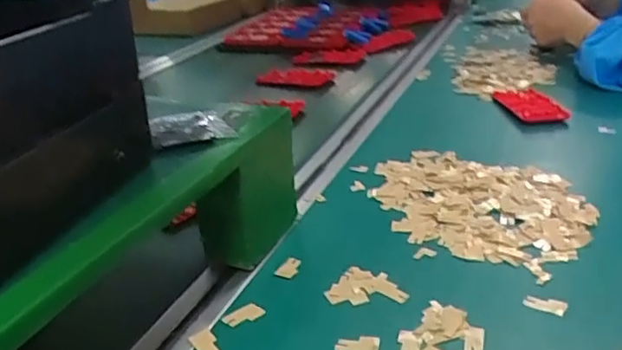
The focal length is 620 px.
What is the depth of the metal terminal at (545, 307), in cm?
43.6
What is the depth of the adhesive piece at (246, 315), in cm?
44.1
